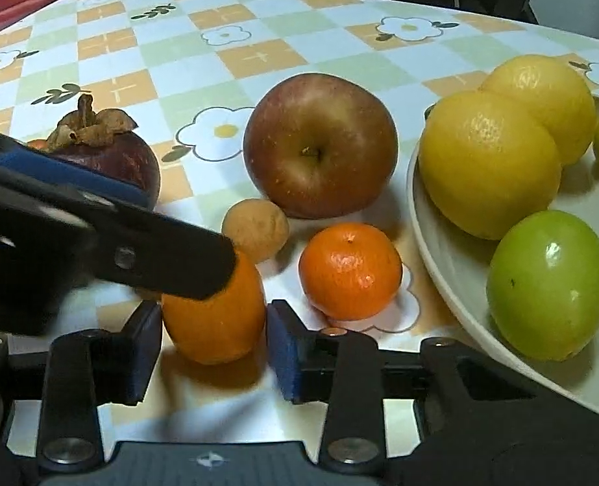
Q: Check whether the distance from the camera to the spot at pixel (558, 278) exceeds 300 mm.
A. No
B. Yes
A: A
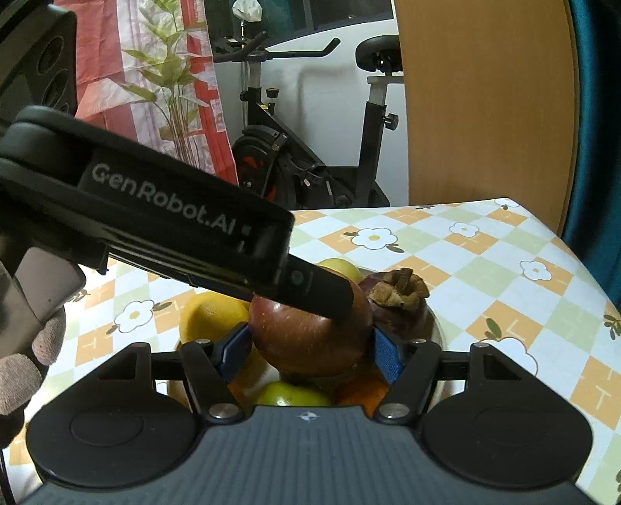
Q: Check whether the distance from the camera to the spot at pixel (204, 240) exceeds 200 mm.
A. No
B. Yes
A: A
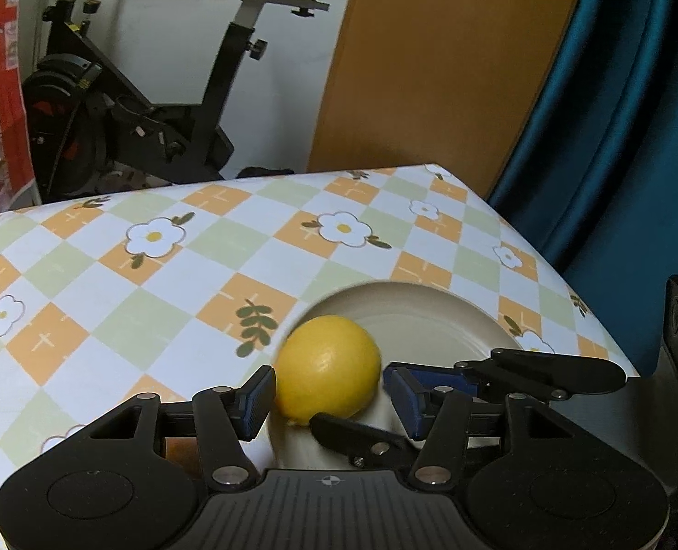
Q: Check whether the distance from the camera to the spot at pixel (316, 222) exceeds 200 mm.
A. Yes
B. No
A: A
